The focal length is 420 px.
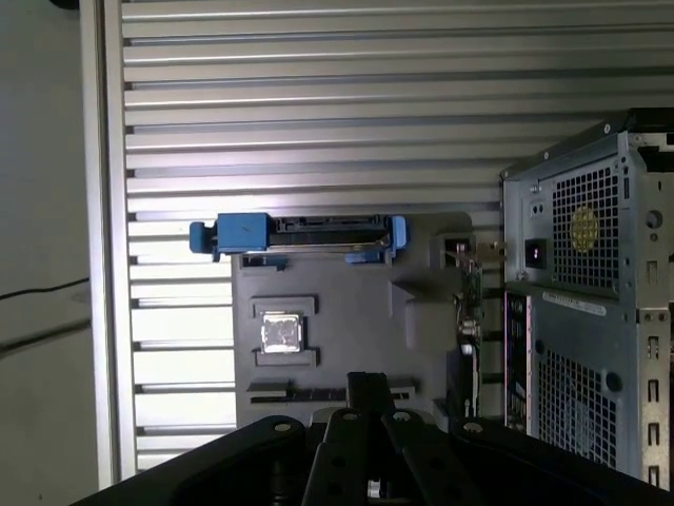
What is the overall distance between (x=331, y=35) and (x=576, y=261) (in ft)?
0.918

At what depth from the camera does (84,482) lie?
3.938 feet

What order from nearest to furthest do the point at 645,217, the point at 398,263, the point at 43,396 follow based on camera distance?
the point at 645,217 → the point at 398,263 → the point at 43,396

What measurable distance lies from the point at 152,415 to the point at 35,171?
1112 millimetres

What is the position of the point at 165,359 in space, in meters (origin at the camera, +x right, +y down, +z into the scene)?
(-0.157, 0.094, 0.379)

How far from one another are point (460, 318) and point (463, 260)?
0.044 meters

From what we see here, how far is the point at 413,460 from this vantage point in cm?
8.8

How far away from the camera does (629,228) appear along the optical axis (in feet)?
0.694

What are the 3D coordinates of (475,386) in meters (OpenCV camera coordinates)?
(0.100, 0.093, 0.300)

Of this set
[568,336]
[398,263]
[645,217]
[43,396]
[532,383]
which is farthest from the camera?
[43,396]

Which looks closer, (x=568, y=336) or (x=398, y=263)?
(x=568, y=336)

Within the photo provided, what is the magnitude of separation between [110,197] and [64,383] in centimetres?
107.1

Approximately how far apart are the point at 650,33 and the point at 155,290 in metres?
0.502

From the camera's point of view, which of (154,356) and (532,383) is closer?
(532,383)

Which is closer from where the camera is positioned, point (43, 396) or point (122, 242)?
point (122, 242)

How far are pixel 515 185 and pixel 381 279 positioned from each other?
14.4 cm

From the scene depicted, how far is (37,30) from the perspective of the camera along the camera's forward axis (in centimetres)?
116.5

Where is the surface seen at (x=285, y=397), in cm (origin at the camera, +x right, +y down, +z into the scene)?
(-4.4, 11.9, 35.4)

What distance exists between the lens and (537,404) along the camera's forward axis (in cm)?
31.3

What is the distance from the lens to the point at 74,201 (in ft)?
3.823

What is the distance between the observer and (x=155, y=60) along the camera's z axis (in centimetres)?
37.6

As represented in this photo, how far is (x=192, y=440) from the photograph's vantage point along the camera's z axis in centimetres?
38.1

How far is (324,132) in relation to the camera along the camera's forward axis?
376 millimetres
